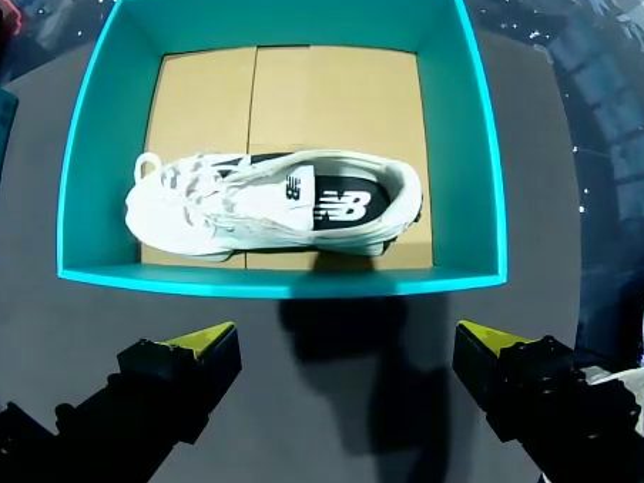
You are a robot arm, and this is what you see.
Please compute the straight-line distance between the surface at 401,39 and the surface at 600,298. A rough figure will do. Write numbers in words.
Answer:
sixty-six inches
What's nearer the camera in this picture, the surface at 473,198 or the surface at 600,298?
Answer:
the surface at 473,198
Between the surface at 140,194 and the surface at 402,66, which is nearer the lens?
Answer:
the surface at 140,194
Is the surface at 318,294 nearer than 11 inches to the camera or not?
Answer:
yes
Roughly how far is the surface at 473,198 from the surface at 352,143 in the actual scene? A rough figure will do. Write numbers in words.
Answer:
six inches
I want to know how far the surface at 401,39 is from the camera. A rough figure will do. Write numbers in words.
Answer:
twelve inches
